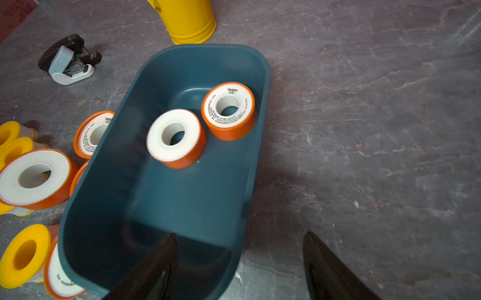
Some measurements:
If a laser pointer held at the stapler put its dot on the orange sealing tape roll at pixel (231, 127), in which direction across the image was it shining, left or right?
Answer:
right
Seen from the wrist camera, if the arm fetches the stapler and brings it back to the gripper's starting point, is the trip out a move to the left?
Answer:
yes
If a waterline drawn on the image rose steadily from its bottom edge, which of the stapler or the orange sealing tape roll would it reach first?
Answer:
the orange sealing tape roll
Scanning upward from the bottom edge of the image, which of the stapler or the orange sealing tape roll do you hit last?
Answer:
the stapler
